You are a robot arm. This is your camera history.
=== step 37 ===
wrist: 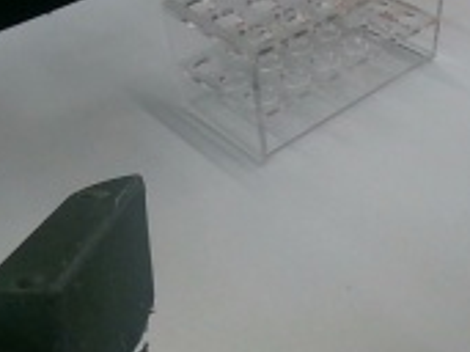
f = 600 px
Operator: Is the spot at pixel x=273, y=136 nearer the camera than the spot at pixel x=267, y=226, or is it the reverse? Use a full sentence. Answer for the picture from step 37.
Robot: Comparing the spot at pixel x=273, y=136 and the spot at pixel x=267, y=226, the smaller distance from the camera belongs to the spot at pixel x=267, y=226.
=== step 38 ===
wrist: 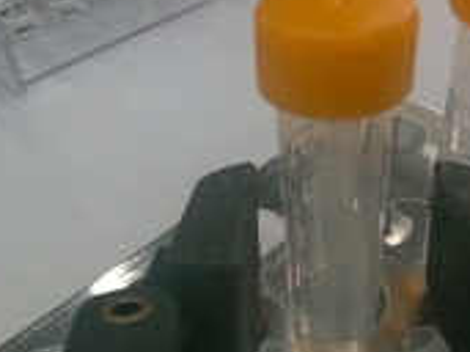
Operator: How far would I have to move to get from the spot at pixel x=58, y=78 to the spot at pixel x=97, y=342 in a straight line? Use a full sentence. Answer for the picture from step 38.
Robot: Between the spot at pixel x=58, y=78 and the spot at pixel x=97, y=342, the distance is 268mm.
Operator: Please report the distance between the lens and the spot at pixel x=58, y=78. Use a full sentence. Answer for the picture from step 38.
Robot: The image puts the spot at pixel x=58, y=78 at a depth of 316mm.
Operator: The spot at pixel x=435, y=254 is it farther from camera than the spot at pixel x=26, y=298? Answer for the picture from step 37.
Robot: yes
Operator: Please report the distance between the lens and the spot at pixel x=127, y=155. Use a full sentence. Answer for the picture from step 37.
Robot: Seen from the camera, the spot at pixel x=127, y=155 lies at a depth of 365mm.
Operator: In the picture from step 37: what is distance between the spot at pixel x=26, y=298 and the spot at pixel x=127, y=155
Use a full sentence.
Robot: The segment joining the spot at pixel x=26, y=298 and the spot at pixel x=127, y=155 has a length of 298mm.
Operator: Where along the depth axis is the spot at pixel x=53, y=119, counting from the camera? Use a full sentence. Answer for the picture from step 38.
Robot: The spot at pixel x=53, y=119 sits 290mm from the camera.
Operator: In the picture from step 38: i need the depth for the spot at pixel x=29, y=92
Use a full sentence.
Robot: From where the picture was taken, the spot at pixel x=29, y=92 is about 310mm away.
